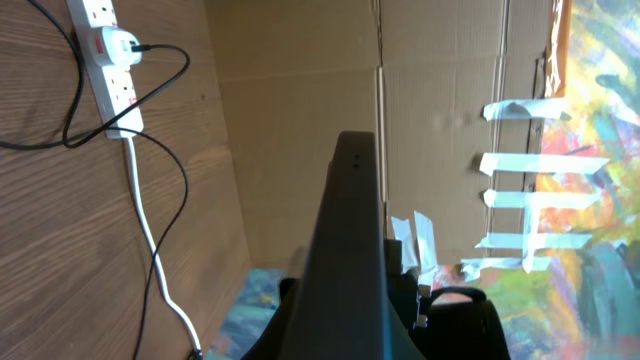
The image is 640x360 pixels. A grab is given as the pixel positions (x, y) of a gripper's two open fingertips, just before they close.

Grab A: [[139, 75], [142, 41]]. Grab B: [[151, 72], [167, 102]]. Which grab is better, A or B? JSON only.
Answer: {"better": "B", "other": "misses"}

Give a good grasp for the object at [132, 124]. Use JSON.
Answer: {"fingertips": [[137, 84], [166, 124]]}

